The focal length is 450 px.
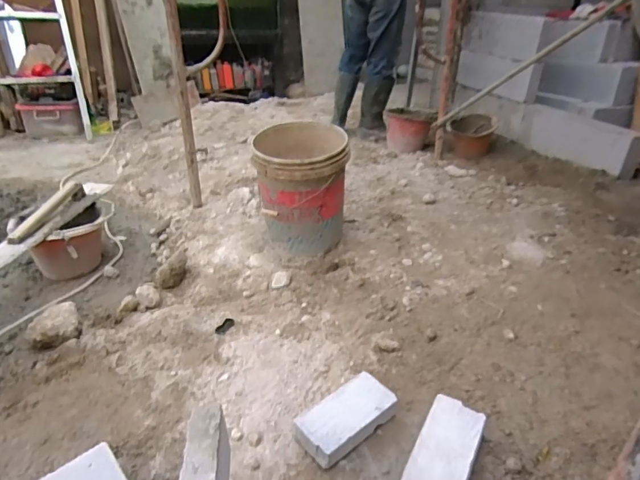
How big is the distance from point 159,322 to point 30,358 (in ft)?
1.127

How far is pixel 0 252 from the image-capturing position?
1.256 metres

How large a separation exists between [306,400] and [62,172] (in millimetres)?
2076

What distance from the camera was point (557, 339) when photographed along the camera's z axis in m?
1.120

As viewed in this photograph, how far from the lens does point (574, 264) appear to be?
1391mm

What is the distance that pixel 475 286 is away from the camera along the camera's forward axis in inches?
51.60

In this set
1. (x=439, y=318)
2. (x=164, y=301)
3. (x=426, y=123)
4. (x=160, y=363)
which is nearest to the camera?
(x=160, y=363)

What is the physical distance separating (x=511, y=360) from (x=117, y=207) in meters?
1.741

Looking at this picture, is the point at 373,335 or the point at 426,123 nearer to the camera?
the point at 373,335

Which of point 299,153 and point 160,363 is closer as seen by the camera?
point 160,363

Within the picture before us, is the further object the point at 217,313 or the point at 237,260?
the point at 237,260

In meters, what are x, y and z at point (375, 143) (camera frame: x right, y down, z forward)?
(0.320, -0.557, 2.586)

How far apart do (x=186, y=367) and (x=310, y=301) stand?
0.392 metres

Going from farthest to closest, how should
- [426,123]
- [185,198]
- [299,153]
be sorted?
[426,123]
[185,198]
[299,153]

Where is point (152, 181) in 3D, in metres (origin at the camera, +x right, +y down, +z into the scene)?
(-0.831, -0.293, 2.230)

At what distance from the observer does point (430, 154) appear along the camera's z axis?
7.644ft

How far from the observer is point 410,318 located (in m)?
1.186

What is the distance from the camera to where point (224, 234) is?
1690 mm

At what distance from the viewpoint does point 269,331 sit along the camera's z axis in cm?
116.4

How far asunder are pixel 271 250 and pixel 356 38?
1.521 meters

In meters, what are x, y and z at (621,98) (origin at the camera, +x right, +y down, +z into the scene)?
(1.597, -0.753, 2.375)

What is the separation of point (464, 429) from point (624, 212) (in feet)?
4.599

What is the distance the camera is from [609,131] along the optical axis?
6.449 feet
